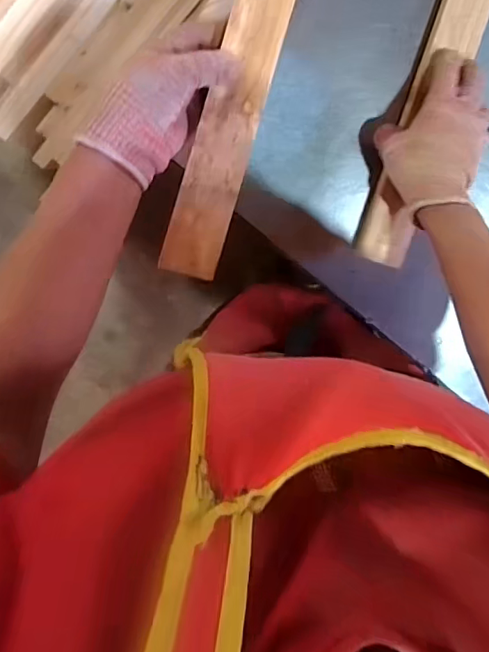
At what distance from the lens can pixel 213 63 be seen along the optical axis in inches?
13.00

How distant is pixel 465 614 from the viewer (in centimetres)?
21.3

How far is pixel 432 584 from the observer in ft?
0.719

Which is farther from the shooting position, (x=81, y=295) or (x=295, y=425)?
(x=81, y=295)

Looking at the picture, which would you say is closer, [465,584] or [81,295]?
[465,584]

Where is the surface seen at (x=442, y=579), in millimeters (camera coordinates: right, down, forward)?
(74, 88, 220)

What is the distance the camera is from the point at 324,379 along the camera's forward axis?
0.256 m

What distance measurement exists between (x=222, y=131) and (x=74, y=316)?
0.188 metres

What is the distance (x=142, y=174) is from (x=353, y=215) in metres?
0.292

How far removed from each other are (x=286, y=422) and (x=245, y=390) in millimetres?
25

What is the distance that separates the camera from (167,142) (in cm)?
35.3

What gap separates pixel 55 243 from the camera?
0.333m

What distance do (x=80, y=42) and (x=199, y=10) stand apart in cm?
14.0

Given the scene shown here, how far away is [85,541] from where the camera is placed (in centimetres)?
20.9

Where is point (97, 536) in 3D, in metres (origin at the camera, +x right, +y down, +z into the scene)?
(-0.057, 0.072, 0.211)

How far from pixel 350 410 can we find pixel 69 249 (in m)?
0.222

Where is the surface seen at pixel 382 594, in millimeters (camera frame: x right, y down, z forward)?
(51, 91, 217)

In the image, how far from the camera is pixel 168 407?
25.7 cm

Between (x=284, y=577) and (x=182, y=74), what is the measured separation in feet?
1.001

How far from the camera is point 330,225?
561 mm
